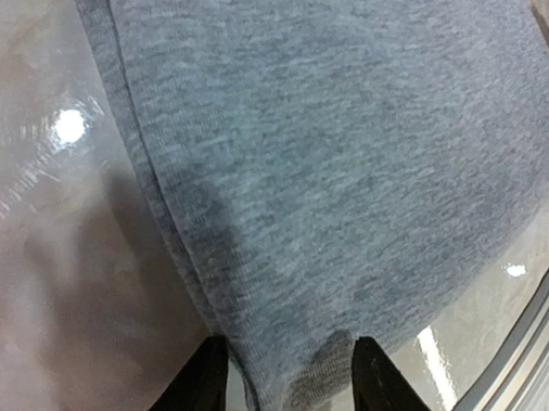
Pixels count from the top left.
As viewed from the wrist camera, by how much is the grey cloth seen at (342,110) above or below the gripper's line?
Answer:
Up by 5.5 centimeters
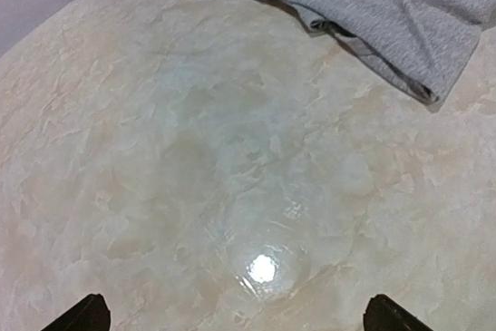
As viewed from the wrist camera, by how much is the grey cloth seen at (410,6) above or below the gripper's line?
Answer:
Up by 11.5 centimeters
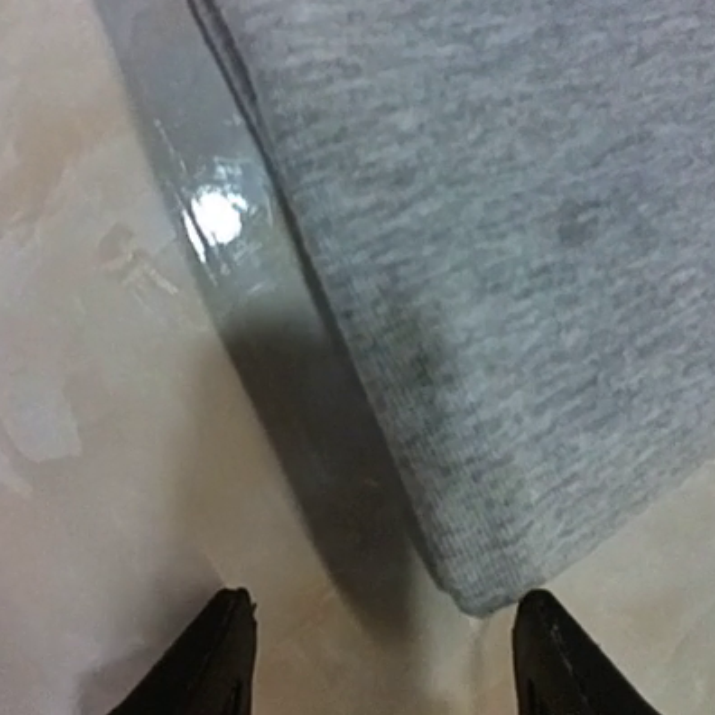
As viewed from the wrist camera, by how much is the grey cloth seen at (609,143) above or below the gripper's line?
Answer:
Up by 7.1 centimeters
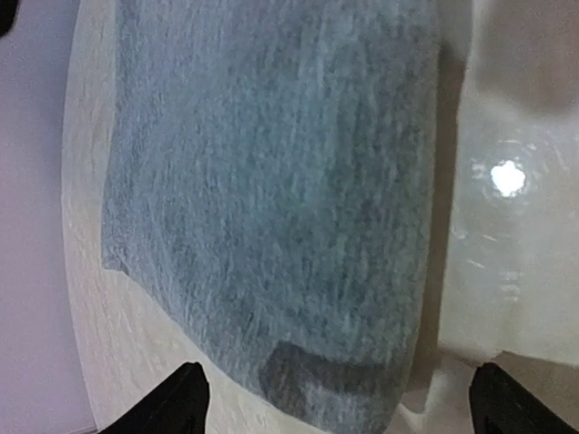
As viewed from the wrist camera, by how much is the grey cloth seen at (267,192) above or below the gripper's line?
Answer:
Up by 2.6 centimeters
